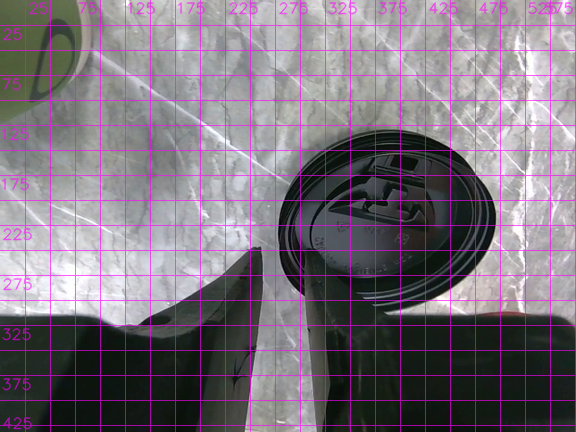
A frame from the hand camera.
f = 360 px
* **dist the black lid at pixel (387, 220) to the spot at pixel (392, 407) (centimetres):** 14
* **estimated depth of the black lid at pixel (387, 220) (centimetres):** 16
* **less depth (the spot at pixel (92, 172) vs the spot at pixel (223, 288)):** spot at pixel (223, 288)
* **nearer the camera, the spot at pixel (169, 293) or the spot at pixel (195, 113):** spot at pixel (195, 113)
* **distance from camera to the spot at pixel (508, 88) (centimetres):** 16
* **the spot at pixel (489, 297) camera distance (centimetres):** 22
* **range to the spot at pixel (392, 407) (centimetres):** 3
